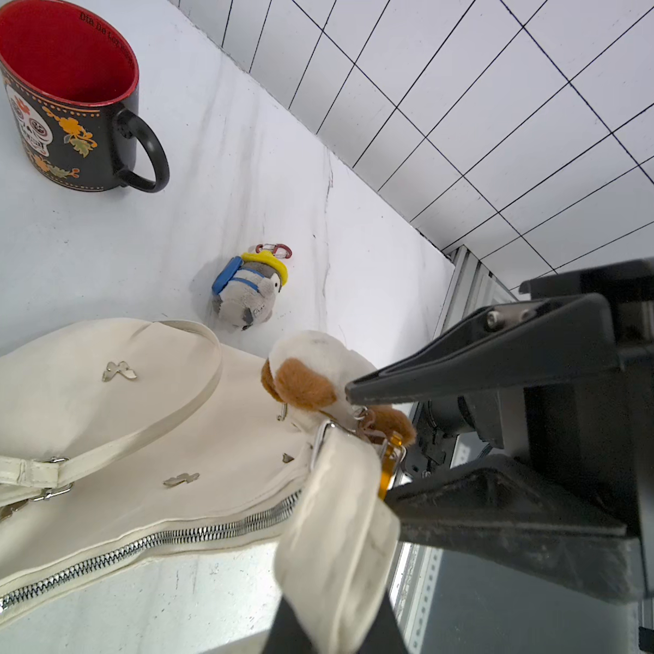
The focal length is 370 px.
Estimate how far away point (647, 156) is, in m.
0.455
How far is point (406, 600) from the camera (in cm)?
40.9
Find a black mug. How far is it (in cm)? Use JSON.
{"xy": [67, 62], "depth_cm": 32.4}
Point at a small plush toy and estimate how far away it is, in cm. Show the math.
Pixel: (253, 278)
Edges: (230, 324), (265, 249)
Apparent size = sqrt((265 - 230)^2 + (324 - 249)^2) = 83 px
True size ≈ 8.7 cm
Distance from the camera = focal length * true size / apparent size = 370 * 8.7 / 83 = 38.8 cm
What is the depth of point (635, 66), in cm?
40.1
